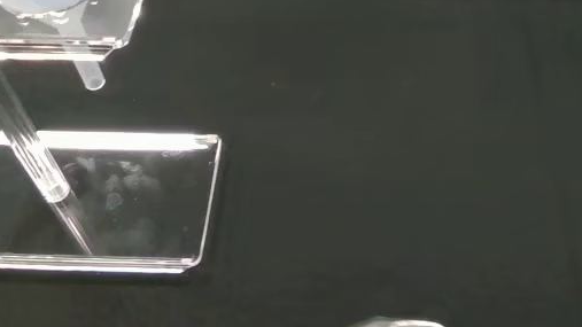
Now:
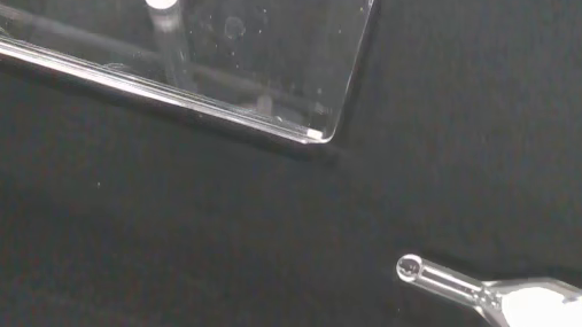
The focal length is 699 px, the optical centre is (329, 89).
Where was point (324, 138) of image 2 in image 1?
[193, 261]
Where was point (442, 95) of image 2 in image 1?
[282, 208]
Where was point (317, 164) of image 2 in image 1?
[191, 284]
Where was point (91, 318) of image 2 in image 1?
out of view
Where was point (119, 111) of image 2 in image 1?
[31, 285]
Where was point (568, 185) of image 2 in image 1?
[389, 248]
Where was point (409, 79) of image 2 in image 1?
[255, 203]
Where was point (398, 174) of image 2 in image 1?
[256, 275]
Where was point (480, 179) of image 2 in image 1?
[321, 261]
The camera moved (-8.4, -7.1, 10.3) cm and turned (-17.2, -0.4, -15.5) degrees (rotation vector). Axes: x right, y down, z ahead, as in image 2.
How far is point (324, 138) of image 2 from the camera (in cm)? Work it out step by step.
Same point in image 1: (193, 261)
Lens distortion: small
With the camera's turn undone = (193, 261) rotated by (17.2, 0.4, 15.5) degrees = (189, 9)
Parallax in x = 189 − 324 = -135 px
Pixels from centre = 189 − 329 = -140 px
Depth = (focal length × move right − pixels from centre × move ahead) ÷ parallax = (699 × (-8.4) − (-140) × 10.3) ÷ (-135) = (-5871.6 − (-1442)) ÷ (-135) = -4429.6 ÷ (-135) = 32.8 cm
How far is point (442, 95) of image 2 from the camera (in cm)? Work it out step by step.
Same point in image 1: (282, 208)
Lens distortion: small
With the camera's turn undone = (282, 208) rotated by (17.2, 0.4, 15.5) degrees = (285, -17)
Parallax in x = 285 − 442 = -157 px
Pixels from centre = 285 − 329 = -44 px
Depth = (focal length × move right − pixels from centre × move ahead) ÷ parallax = (699 × (-8.4) − (-44) × 10.3) ÷ (-157) = (-5871.6 − (-453.2)) ÷ (-157) = -5418.4 ÷ (-157) = 34.5 cm
